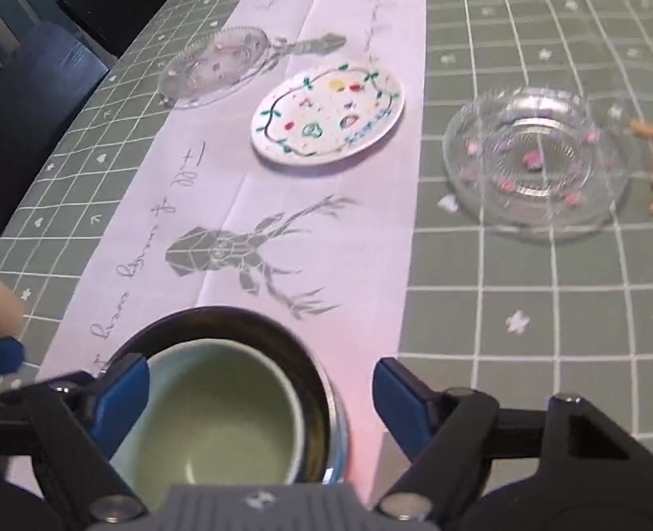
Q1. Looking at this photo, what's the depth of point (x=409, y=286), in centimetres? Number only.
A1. 32.4

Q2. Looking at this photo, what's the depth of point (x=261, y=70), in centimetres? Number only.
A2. 53.4

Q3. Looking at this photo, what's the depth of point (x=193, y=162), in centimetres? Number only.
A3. 47.0

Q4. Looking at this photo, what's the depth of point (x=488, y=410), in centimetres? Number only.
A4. 8.8

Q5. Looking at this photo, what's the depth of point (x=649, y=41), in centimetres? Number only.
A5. 38.8

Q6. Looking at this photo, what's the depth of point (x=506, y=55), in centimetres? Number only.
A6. 43.1

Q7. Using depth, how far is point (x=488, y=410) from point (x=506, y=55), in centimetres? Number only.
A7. 43.8

